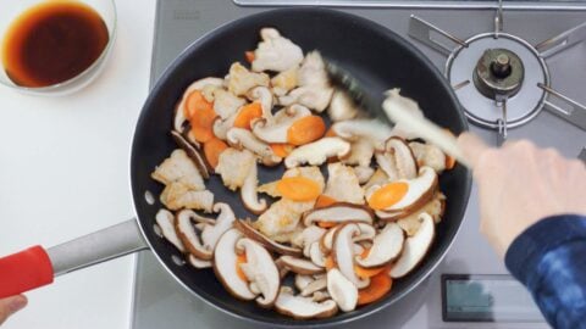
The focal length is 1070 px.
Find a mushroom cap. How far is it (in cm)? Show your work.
Position in the image: (338, 213)
Edge pixels: (303, 216), (371, 212)
Size in the image = sqrt((371 - 303)^2 + (216 - 212)^2) = 68 px
True size: about 5.6 cm
Depth = focal length * true size / size in the image = 1070 * 5.6 / 68 = 88.1 cm
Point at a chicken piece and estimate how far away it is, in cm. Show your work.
Position in the image: (294, 173)
Edge pixels: (258, 189), (320, 172)
Size in the image = sqrt((320 - 258)^2 + (189 - 172)^2) = 64 px
True size: about 5.5 cm
Depth = focal length * true size / size in the image = 1070 * 5.5 / 64 = 92.0 cm
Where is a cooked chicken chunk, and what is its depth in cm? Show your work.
Position in the image: (178, 171)
Edge pixels: (159, 165), (203, 179)
Size in the image = sqrt((203 - 159)^2 + (179 - 165)^2) = 46 px
True size: about 3.9 cm
Depth = focal length * true size / size in the image = 1070 * 3.9 / 46 = 90.7 cm
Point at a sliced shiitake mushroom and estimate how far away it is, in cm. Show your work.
Position in the image: (230, 266)
Edge pixels: (222, 234), (239, 299)
Size in the image = sqrt((239 - 222)^2 + (299 - 234)^2) = 67 px
True size: about 5.4 cm
Depth = focal length * true size / size in the image = 1070 * 5.4 / 67 = 86.2 cm
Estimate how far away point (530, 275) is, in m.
0.701
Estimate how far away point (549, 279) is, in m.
0.694
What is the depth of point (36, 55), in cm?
94.5
